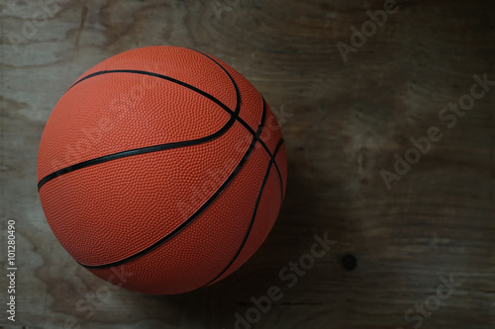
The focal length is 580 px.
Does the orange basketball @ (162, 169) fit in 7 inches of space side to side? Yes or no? No.
